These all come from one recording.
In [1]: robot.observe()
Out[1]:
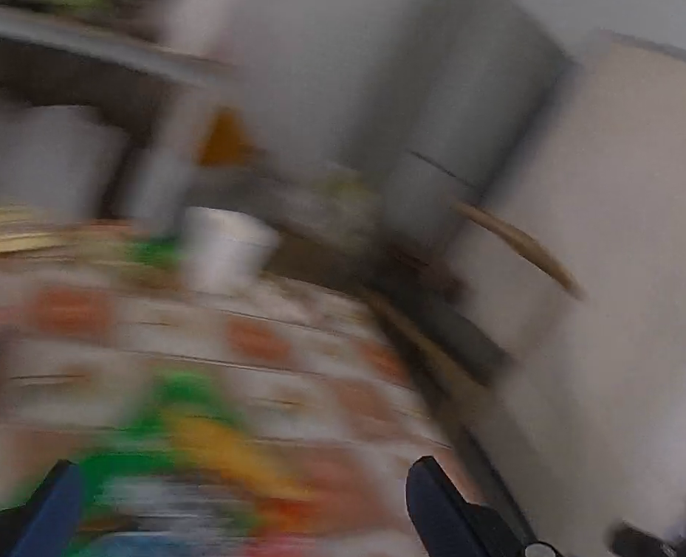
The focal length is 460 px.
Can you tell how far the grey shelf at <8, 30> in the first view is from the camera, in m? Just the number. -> 0.63
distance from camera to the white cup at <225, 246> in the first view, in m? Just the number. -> 0.50
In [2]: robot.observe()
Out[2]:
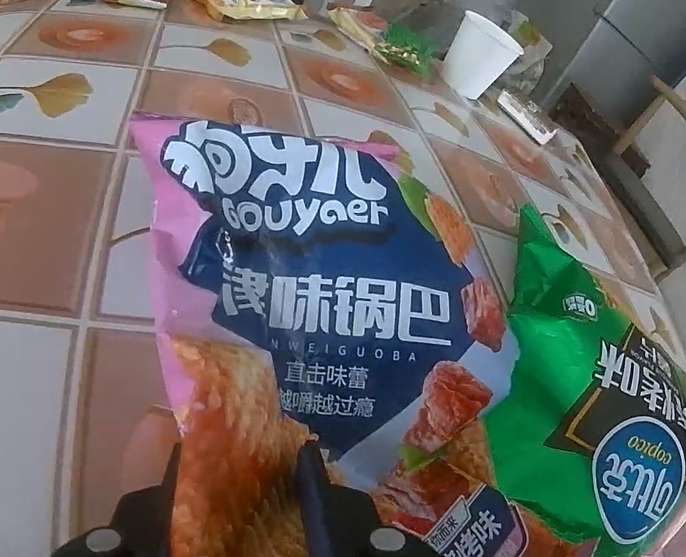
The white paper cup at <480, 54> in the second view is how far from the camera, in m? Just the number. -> 0.42
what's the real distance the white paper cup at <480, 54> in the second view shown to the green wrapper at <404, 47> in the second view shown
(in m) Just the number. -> 0.09
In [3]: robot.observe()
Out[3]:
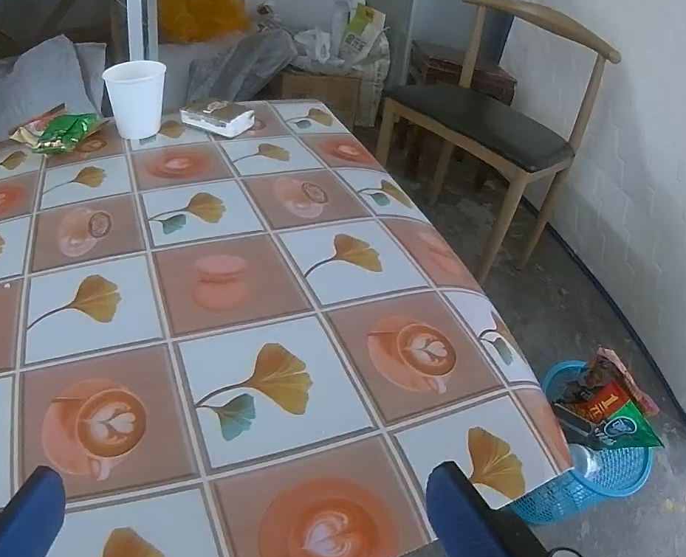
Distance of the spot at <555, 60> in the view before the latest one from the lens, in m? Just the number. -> 1.60
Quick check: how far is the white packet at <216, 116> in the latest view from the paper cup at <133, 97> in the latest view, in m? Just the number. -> 0.10
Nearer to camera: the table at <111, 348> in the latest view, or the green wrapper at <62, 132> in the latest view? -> table
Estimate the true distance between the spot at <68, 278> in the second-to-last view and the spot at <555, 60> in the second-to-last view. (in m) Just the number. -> 2.00
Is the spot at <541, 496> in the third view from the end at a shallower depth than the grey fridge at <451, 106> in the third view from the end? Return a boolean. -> True
